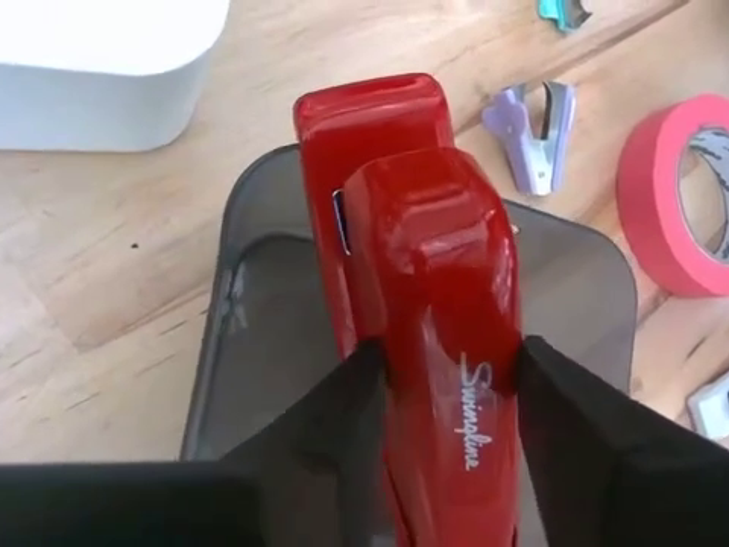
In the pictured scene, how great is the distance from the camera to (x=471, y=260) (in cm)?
9.1

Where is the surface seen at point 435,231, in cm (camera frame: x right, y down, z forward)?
(1.3, -0.8, 9.1)

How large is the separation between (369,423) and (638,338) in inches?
9.77

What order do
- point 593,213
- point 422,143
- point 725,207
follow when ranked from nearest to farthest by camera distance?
point 422,143
point 593,213
point 725,207

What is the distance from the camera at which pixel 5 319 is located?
0.579 ft

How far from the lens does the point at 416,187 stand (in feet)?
0.315

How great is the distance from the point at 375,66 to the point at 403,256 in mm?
167

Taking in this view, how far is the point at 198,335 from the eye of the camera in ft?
0.640

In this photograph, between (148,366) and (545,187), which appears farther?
(545,187)

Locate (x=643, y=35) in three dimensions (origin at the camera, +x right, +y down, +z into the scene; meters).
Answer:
(0.172, -0.147, 0.289)

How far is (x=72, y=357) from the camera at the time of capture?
0.595 ft

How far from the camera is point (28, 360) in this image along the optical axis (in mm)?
177

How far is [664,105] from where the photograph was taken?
0.290 meters

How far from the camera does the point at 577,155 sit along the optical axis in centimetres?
26.4

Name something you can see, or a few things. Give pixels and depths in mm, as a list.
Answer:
- red stapler (430, 289): 92 mm

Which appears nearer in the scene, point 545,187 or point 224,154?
point 224,154

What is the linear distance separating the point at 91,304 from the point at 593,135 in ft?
0.850

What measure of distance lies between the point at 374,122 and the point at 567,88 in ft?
0.540
